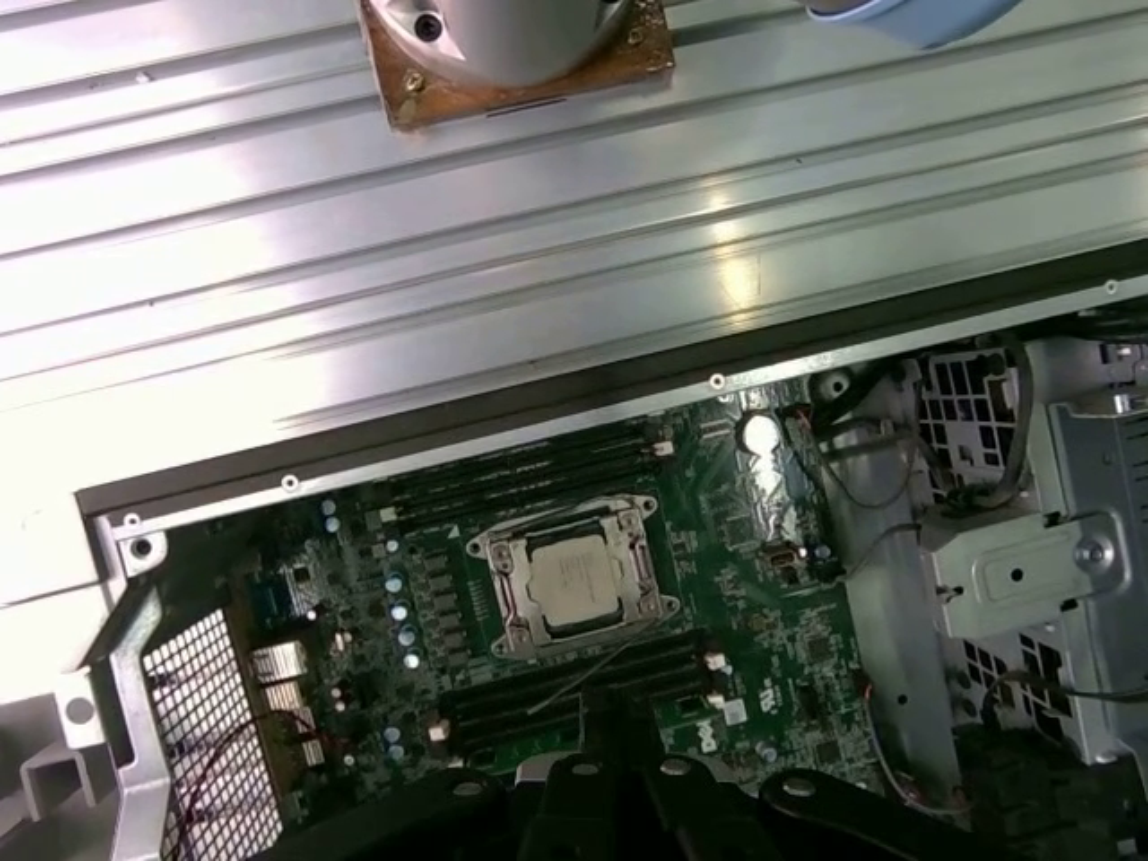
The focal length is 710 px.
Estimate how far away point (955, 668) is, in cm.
40.3
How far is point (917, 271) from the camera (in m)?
0.399
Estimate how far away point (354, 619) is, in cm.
37.0
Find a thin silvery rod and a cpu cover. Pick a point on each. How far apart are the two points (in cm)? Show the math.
Thin silvery rod: pixel (547, 702), depth ≈ 37.4 cm
Cpu cover: pixel (512, 555), depth ≈ 36.9 cm
Gap in the image plane ≈ 8.1 cm
Depth gap = 37.4 − 36.9 = 0.5 cm
Straight-line distance = √(gap in the image plane² + depth gap²) = √(8.1² + 0.5²) = 8.1 cm
